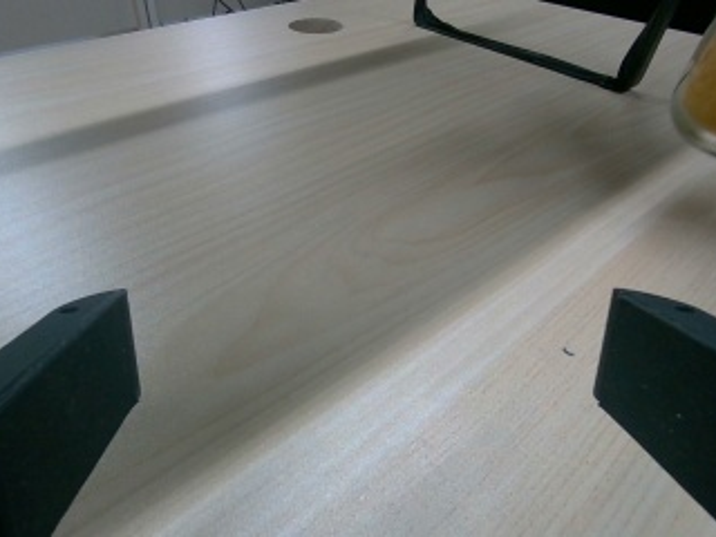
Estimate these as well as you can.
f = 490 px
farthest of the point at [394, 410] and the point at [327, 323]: The point at [327, 323]
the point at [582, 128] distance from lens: 30.6cm
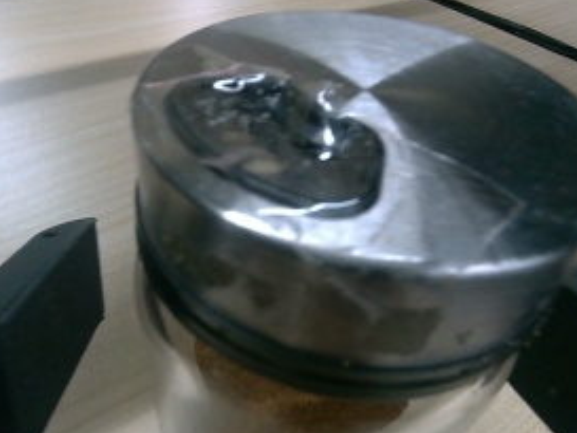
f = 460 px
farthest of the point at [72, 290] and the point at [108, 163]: The point at [108, 163]
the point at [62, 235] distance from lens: 8.2cm
